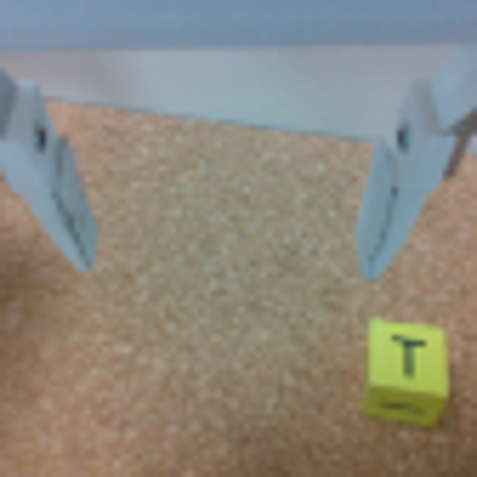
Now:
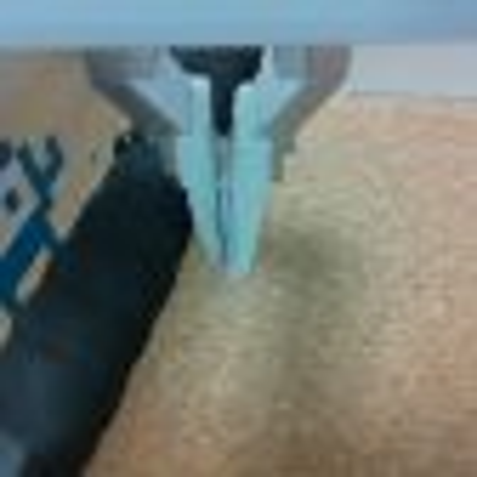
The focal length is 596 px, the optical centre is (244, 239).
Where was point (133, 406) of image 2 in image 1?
out of view
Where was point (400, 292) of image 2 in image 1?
out of view
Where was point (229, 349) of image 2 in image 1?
out of view
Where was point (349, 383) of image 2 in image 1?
out of view
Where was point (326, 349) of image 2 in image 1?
out of view
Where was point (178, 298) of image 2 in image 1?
out of view
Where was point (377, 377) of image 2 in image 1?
out of view
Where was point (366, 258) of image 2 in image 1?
out of view
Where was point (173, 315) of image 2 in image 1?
out of view
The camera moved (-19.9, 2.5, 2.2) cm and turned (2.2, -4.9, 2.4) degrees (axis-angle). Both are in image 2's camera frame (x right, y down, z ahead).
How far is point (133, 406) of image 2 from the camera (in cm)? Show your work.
In image 1: out of view, so can't triangulate
Estimated depth: about 29.5 cm
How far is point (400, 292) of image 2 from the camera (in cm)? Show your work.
In image 1: out of view, so can't triangulate
Estimated depth: about 32.8 cm
